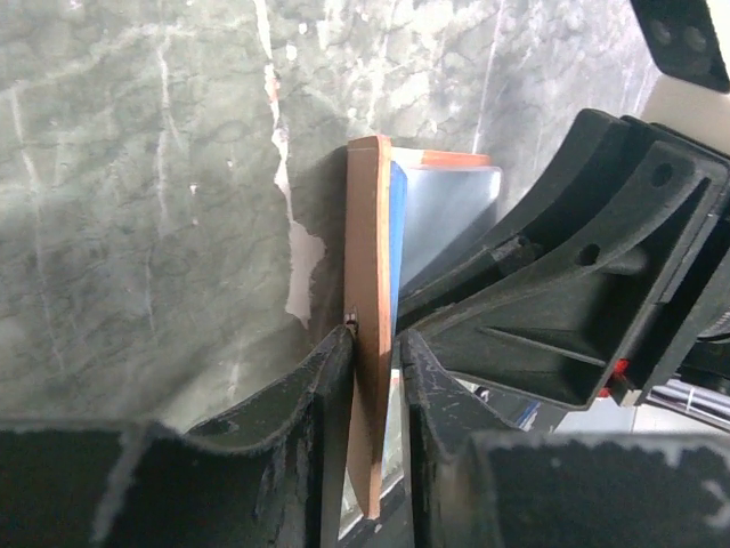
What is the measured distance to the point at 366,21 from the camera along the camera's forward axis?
0.17m

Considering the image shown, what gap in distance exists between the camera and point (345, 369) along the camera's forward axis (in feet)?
0.40

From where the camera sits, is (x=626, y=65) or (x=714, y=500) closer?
(x=714, y=500)

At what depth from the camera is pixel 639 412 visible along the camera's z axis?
35.89 inches

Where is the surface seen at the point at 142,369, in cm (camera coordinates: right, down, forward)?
(-6.1, 2.6, 13.9)

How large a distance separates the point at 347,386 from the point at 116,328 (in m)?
0.06

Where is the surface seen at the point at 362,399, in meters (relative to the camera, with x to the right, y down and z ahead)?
(-0.001, 0.036, 0.143)

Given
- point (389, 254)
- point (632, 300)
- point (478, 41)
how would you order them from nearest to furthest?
point (389, 254), point (632, 300), point (478, 41)

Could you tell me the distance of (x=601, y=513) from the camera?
3.0cm

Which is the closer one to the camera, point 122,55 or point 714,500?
point 714,500

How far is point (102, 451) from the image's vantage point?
1.34 inches

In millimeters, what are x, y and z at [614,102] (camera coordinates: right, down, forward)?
(204, -141, 389)

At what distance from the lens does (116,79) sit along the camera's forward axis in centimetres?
11.8

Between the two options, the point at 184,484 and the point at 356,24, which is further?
the point at 356,24

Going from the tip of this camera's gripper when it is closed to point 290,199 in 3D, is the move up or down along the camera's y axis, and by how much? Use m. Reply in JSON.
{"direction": "up", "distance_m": 0.043}

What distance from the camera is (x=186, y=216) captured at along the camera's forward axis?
5.46 inches

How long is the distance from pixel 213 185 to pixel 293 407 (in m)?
0.08

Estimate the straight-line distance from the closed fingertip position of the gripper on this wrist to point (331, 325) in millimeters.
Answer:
46

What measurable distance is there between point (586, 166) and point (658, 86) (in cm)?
4.7

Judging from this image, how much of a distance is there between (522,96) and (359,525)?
0.787 ft

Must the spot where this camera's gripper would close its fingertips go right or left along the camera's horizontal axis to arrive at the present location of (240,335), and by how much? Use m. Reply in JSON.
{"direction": "left", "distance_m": 0.044}

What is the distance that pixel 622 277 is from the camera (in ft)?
0.55

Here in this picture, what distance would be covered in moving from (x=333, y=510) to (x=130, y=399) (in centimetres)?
6.7

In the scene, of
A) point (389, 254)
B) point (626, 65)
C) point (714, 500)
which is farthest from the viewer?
point (626, 65)

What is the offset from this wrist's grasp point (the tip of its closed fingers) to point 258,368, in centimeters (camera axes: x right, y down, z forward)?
(-4.0, 1.4, 2.0)

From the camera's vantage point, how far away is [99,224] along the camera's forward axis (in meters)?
0.12

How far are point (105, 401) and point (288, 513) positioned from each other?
0.09m
